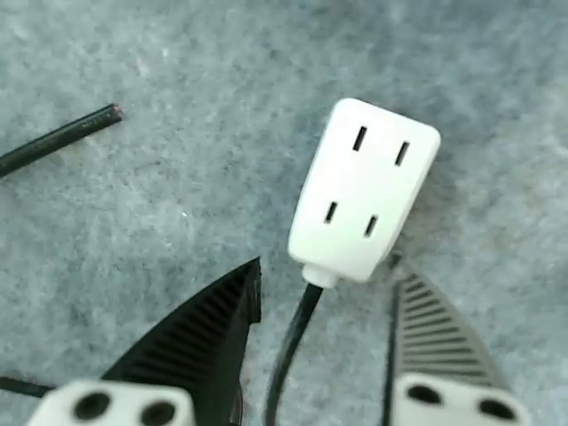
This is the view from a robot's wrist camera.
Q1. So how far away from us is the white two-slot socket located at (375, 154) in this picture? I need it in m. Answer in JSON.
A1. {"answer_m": 0.107}

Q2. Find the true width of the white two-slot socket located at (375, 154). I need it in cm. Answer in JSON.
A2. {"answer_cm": 3.0}

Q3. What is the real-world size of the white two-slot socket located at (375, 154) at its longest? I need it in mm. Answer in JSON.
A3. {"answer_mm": 55}

